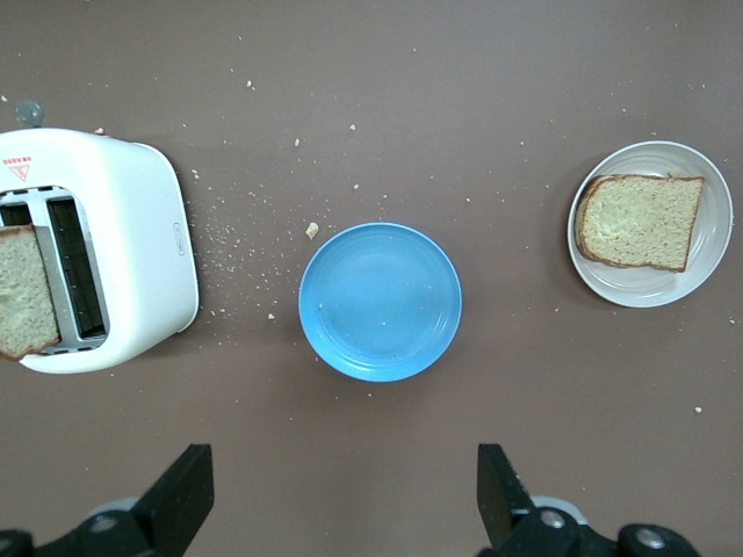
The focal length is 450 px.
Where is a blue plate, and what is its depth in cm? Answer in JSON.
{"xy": [381, 302], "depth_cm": 56.5}
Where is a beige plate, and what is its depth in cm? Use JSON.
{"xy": [711, 185], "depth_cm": 53.0}
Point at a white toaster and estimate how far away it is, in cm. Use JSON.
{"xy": [129, 219], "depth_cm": 41.4}
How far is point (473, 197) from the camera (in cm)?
55.0
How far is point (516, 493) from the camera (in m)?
0.12
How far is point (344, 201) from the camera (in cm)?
55.0
